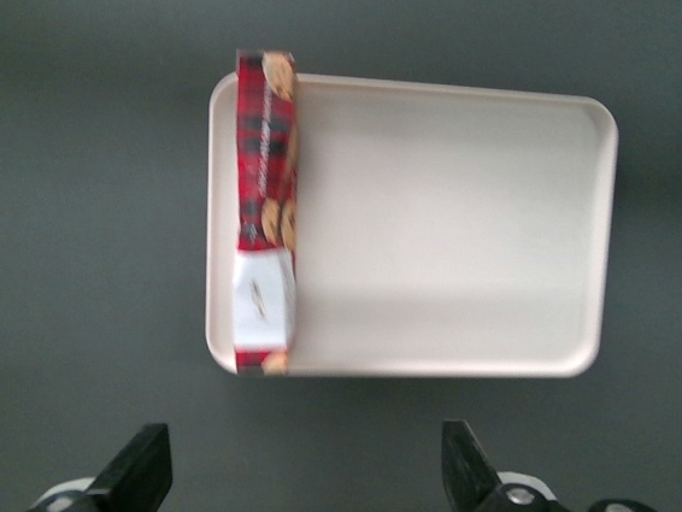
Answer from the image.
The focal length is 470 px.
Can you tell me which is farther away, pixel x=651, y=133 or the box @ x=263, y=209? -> pixel x=651, y=133
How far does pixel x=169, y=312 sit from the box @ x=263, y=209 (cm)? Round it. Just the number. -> 15
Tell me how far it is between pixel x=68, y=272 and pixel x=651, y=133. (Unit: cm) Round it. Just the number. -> 55
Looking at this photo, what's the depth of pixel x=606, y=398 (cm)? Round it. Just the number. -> 46
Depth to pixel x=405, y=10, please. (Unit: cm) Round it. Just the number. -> 42
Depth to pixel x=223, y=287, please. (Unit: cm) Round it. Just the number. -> 40
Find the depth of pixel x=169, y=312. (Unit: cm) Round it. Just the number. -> 41
